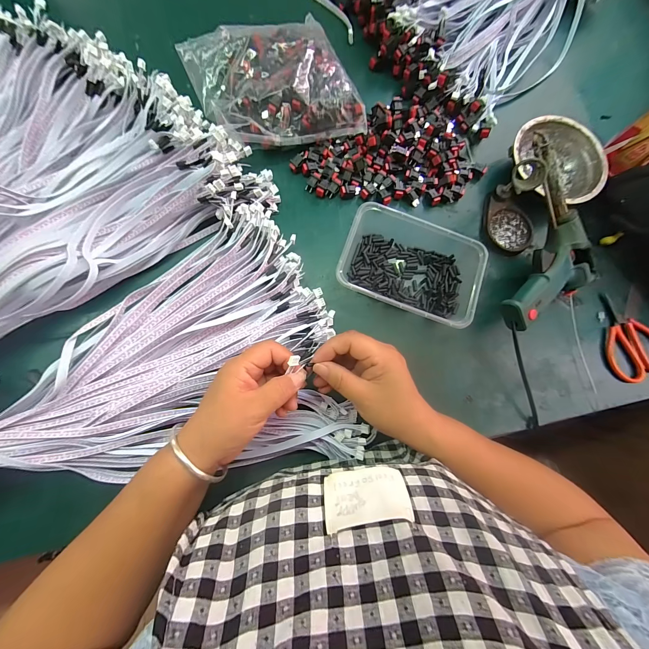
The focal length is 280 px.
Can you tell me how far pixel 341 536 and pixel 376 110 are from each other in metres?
0.475

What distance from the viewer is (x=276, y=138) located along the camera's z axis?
1.138ft

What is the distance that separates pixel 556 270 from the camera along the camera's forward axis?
0.325m

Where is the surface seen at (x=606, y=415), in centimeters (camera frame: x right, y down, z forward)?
(62.3, 20.2, 61.8)

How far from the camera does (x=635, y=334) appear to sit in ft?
1.146

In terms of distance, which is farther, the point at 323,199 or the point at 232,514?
the point at 323,199

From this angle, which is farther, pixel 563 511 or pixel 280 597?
pixel 563 511

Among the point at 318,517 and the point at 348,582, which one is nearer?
the point at 348,582

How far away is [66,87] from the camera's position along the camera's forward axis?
0.317 m

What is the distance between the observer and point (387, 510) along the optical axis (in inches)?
7.14

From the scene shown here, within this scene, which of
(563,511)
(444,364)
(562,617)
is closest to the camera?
(562,617)

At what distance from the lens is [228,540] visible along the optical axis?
17.6cm

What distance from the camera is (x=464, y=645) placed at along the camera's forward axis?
13.0 centimetres

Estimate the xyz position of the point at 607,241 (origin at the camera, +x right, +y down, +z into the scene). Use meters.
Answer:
(0.378, -0.111, 0.374)

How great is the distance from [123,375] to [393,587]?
0.951 ft

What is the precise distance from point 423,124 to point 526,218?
7.54 inches

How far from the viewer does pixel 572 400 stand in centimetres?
34.3

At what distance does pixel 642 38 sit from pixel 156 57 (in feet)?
2.513

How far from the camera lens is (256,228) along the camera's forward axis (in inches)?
12.65

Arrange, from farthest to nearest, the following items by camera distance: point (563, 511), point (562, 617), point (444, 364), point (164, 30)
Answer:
point (164, 30) > point (444, 364) > point (563, 511) > point (562, 617)

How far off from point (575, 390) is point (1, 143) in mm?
725

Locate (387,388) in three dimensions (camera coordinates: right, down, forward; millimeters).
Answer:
(53, 54, 235)

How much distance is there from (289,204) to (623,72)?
0.646m
